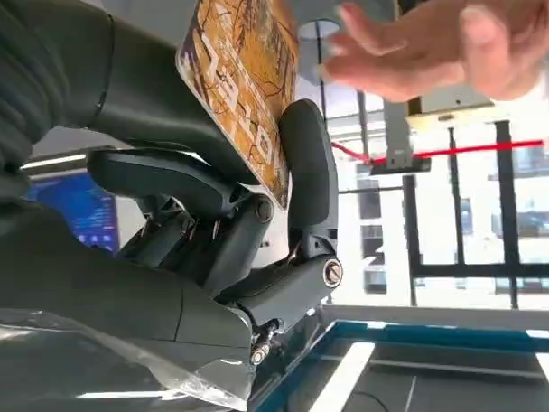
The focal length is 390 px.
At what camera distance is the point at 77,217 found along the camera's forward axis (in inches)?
240.90

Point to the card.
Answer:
(241, 71)

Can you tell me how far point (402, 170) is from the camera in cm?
322.1

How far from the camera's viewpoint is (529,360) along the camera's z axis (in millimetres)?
3125

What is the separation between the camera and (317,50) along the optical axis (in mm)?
3080
